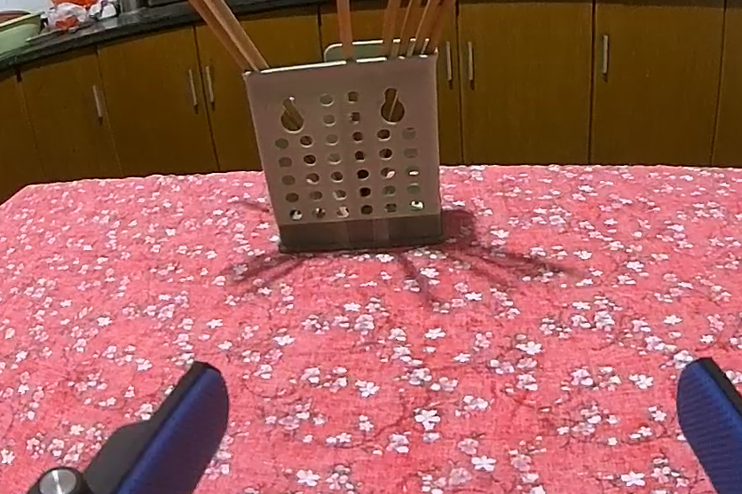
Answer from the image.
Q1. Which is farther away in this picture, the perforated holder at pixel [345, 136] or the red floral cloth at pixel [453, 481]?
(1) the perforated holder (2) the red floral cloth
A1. 1

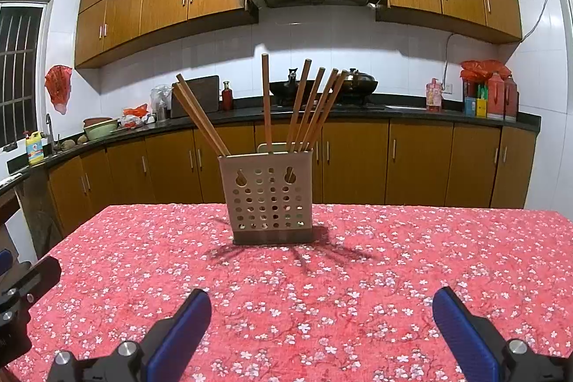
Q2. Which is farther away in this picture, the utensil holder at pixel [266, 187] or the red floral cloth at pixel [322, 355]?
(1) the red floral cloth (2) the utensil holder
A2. 2

